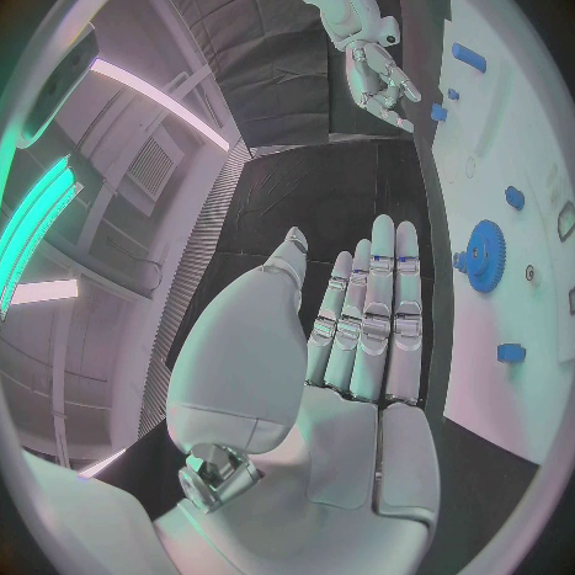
The camera sees point (164, 304) at a depth of 4.4 feet.
The camera sees point (143, 362) at a depth of 3.7 feet.
The distance from the camera to point (160, 285) is 4.5 feet.
Looking through the camera, point (350, 107) is about 2.9 feet away.
As far as I can tell, point (161, 237) is 5.1 feet from the camera.
The estimated depth of point (190, 142) from the camera is 6.4 feet.
